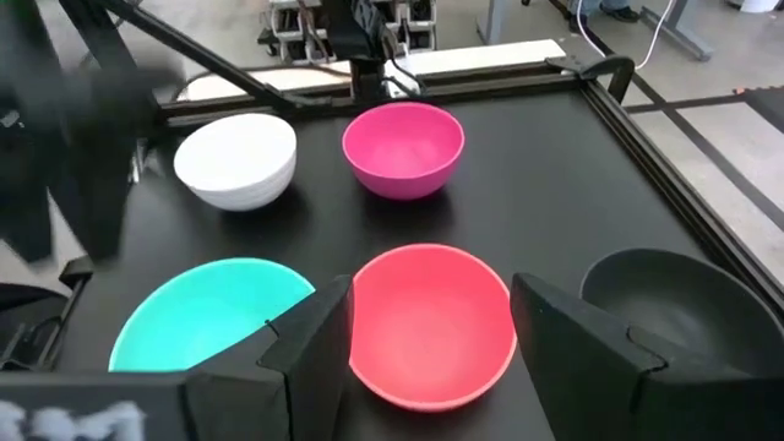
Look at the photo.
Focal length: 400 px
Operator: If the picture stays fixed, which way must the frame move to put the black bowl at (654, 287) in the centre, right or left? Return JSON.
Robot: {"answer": "right"}
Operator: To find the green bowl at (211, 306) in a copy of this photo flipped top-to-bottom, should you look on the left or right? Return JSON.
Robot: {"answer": "left"}
